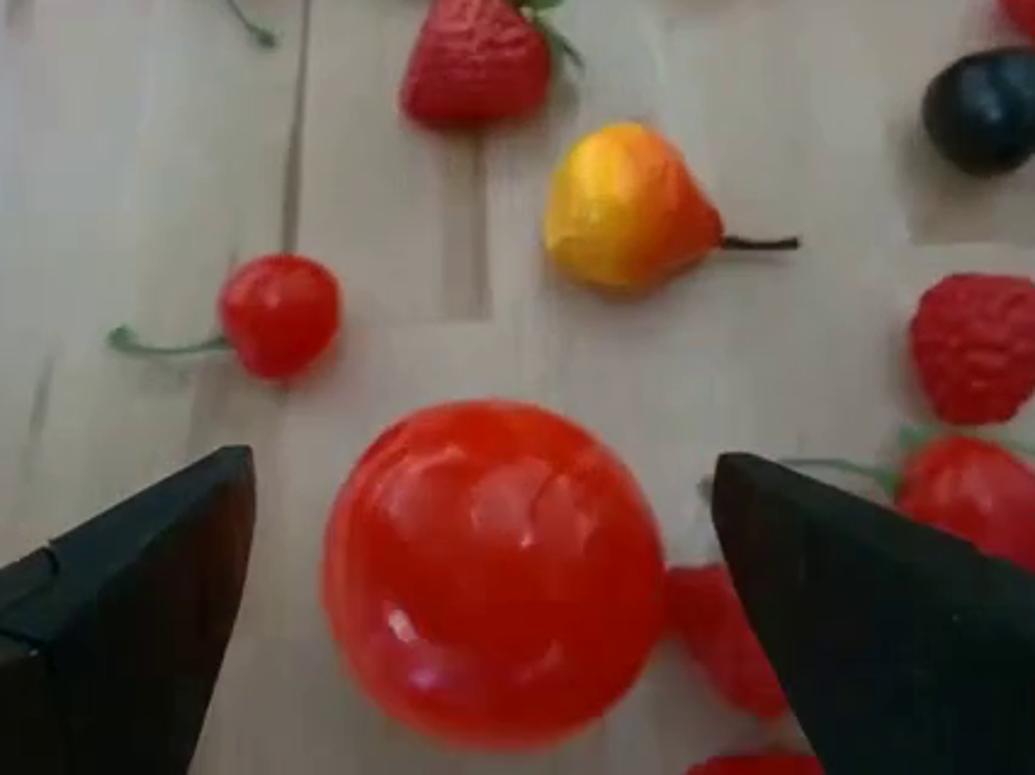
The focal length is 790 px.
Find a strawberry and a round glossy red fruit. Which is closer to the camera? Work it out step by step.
Strawberry: pixel (477, 59), depth ≈ 16.1 cm
Round glossy red fruit: pixel (496, 569), depth ≈ 10.8 cm
Depths: 10.8 < 16.1
Answer: round glossy red fruit
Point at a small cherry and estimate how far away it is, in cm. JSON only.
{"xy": [280, 312], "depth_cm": 15.2}
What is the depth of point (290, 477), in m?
0.158
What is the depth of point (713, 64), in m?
0.180
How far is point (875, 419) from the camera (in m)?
0.149
